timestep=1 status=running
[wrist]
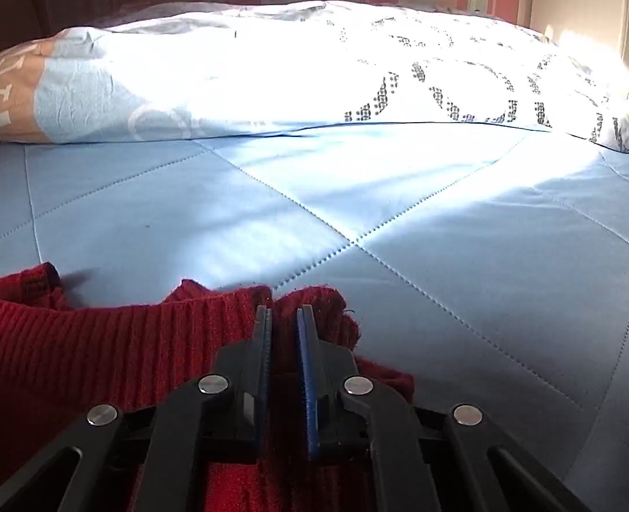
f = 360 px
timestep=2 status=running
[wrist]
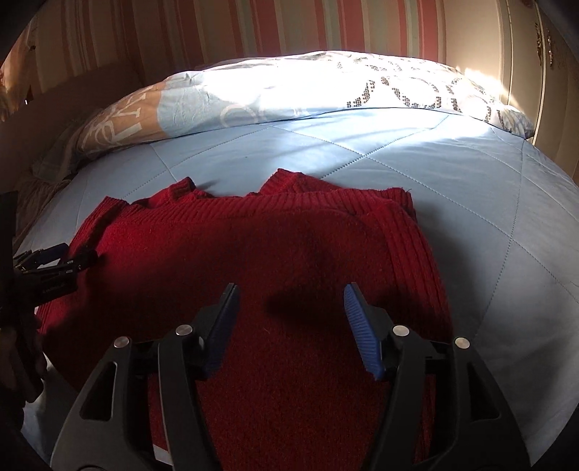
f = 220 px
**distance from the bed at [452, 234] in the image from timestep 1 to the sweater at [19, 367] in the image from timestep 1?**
~34.7 cm

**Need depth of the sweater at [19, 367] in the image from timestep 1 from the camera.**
~14.0 cm

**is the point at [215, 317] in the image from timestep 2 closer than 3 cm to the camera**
nope

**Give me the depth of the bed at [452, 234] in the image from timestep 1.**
~31.5 cm

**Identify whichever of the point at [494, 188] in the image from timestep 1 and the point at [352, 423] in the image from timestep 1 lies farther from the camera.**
the point at [494, 188] in the image from timestep 1

